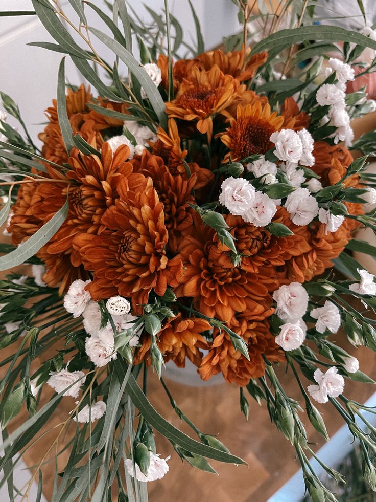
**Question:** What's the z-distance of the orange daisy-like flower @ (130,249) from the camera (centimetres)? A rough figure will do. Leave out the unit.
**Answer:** 38

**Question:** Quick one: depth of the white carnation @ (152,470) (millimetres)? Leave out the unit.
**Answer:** 384

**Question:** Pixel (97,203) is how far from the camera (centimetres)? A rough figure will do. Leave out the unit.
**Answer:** 40

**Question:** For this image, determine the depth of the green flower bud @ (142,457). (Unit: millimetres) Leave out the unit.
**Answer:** 378

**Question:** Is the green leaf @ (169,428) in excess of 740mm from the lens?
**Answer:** No

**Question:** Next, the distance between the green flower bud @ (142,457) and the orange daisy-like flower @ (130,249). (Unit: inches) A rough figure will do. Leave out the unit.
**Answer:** 5

